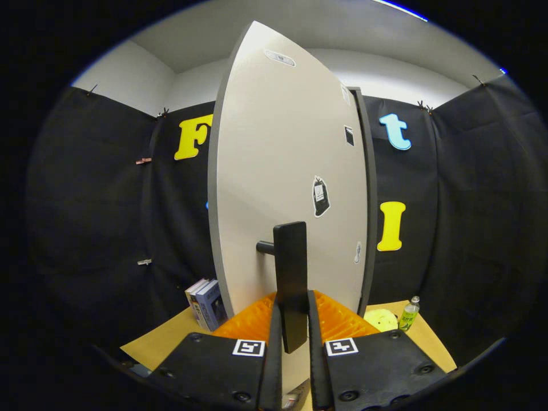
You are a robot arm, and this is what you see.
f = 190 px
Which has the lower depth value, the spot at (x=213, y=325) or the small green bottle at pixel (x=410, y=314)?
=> The small green bottle at pixel (x=410, y=314)
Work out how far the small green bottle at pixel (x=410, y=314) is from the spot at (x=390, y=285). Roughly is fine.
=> ~20 inches
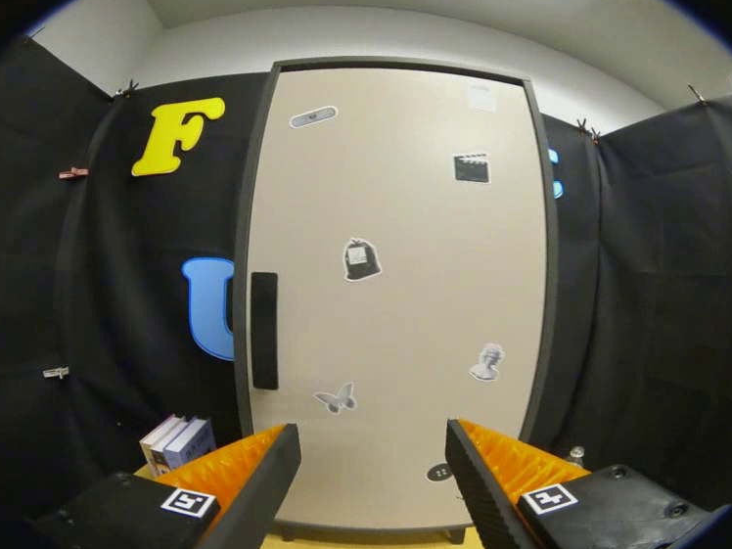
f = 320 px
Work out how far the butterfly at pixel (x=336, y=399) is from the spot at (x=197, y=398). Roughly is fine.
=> ~25 inches
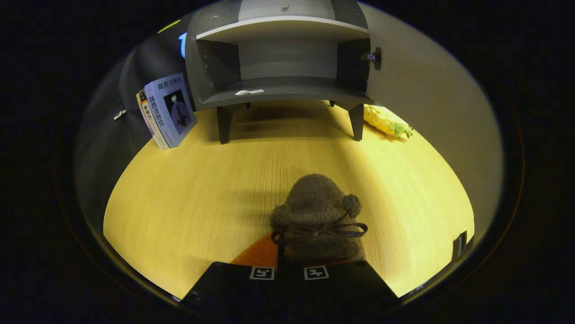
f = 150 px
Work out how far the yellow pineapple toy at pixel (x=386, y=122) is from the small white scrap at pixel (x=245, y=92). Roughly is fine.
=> ~14 inches
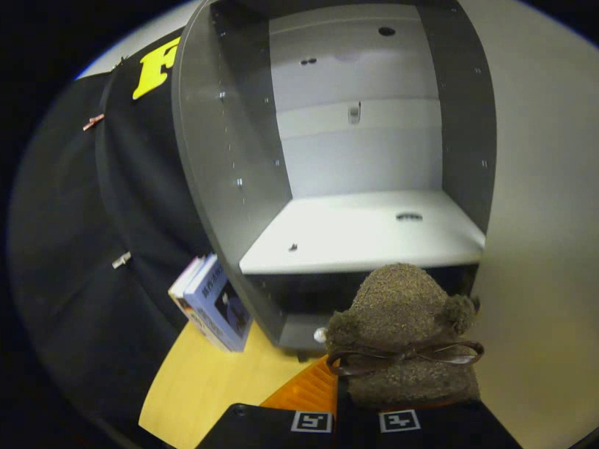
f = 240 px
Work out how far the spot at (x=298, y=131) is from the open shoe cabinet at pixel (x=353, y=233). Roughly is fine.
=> ~11 inches
